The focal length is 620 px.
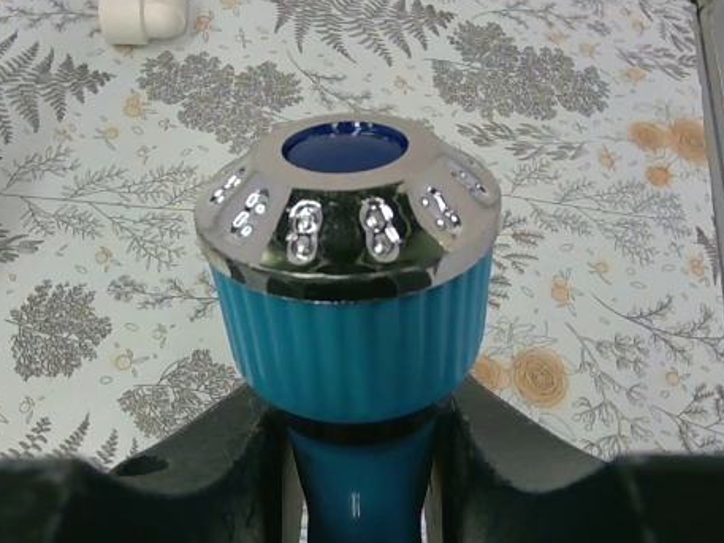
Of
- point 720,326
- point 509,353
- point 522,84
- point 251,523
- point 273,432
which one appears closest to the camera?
point 251,523

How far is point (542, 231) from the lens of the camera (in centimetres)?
45.4

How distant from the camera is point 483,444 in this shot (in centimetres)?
8.2

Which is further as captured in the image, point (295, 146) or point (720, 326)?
point (720, 326)

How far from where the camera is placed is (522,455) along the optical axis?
0.256 feet

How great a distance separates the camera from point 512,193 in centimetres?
46.4

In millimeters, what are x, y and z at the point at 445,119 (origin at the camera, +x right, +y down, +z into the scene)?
(66, -119, 485)

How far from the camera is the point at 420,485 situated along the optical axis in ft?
0.358

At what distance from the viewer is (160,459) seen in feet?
0.256

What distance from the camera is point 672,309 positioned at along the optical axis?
1.449ft

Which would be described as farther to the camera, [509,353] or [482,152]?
[482,152]

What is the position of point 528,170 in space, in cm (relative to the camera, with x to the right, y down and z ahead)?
(12.8, -7.8, 47.6)

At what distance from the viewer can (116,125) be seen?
440 millimetres

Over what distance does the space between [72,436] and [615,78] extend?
19.61 inches

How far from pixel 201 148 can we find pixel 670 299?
1.166ft

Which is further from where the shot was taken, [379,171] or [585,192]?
[585,192]

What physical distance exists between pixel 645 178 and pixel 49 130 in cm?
44.7

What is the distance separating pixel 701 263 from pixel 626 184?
0.082m

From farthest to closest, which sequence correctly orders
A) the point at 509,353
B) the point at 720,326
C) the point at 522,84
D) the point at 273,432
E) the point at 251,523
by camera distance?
1. the point at 522,84
2. the point at 720,326
3. the point at 509,353
4. the point at 273,432
5. the point at 251,523

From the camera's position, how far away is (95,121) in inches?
17.32

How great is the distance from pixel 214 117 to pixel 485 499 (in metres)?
0.431

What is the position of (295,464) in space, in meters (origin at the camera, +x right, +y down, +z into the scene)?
(-0.011, 0.033, 0.107)

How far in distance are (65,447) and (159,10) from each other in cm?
30.6
